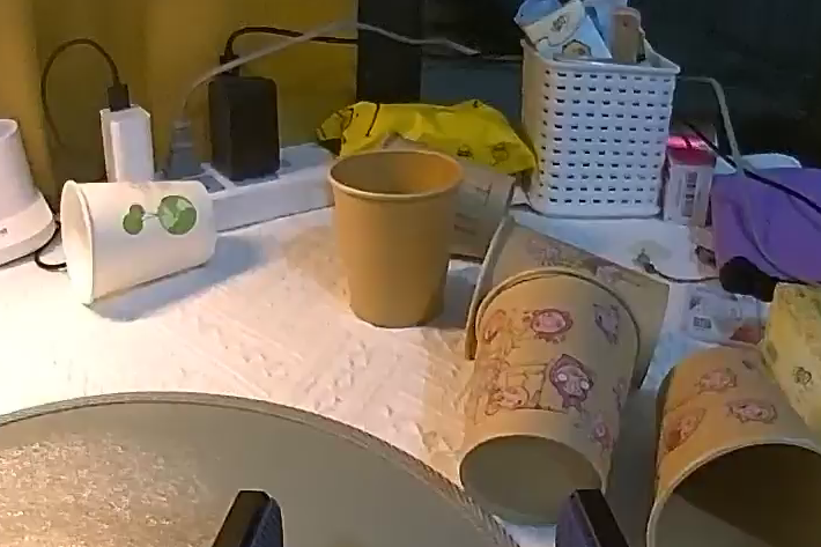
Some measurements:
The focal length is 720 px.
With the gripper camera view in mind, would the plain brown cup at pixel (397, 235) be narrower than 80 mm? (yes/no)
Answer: Yes
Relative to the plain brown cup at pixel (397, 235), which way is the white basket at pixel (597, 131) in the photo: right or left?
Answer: Right
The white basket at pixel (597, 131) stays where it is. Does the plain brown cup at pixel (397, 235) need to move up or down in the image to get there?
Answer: Up
